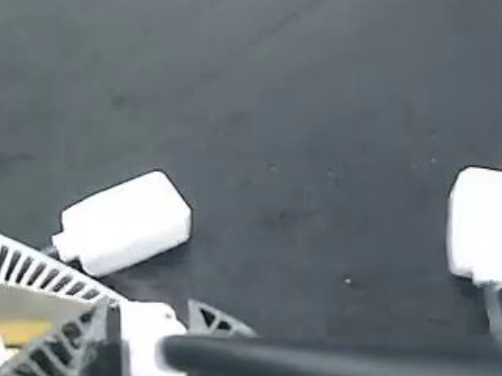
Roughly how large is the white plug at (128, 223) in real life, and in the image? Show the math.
Physical size ≈ 5.7 cm
Endpoints: (58, 254), (183, 199)
Size in pixels = sqrt((183 - 58)^2 + (254 - 199)^2) = 137 px
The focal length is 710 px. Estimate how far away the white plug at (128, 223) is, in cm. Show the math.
Depth = focal length * physical size / size in pixels = 710 * 5.7 / 137 = 29.5 cm
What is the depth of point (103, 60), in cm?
37.5
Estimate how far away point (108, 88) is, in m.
0.362
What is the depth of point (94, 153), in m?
0.334
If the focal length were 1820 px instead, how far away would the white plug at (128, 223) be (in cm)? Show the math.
Depth = focal length * physical size / size in pixels = 1820 * 5.7 / 137 = 75.7 cm
